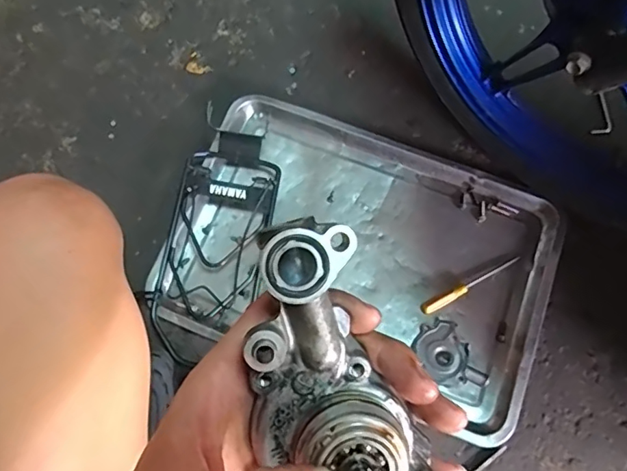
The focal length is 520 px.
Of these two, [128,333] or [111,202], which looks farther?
[111,202]

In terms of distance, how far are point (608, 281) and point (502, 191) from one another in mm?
173

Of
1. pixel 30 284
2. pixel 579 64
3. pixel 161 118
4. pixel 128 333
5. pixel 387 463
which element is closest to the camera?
pixel 387 463

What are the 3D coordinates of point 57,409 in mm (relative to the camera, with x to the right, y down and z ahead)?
(-147, 100, 297)

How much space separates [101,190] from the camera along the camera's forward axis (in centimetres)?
74.6

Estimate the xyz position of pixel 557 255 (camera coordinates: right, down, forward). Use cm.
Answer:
(32.1, 2.7, 68.1)

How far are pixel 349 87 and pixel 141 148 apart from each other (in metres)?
0.325

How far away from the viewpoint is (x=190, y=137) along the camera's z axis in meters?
0.754

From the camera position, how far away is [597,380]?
65.6cm

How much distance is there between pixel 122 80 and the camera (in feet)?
2.615

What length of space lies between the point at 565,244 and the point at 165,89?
0.615 m

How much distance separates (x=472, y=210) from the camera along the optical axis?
713 millimetres

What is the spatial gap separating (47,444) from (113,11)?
74.3cm

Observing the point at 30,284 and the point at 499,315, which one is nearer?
the point at 30,284

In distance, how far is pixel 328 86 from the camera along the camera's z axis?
78.8 cm

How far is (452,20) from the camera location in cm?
63.0

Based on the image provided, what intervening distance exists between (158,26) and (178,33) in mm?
39

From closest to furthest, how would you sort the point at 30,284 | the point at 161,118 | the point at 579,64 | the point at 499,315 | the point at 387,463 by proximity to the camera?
the point at 387,463 → the point at 30,284 → the point at 579,64 → the point at 499,315 → the point at 161,118

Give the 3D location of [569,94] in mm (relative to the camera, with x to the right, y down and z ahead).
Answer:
(374, -205, 756)

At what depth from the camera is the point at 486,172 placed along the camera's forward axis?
2.394 ft

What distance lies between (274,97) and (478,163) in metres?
0.314

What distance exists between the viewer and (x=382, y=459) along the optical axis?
0.605 ft

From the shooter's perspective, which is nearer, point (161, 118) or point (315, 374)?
point (315, 374)
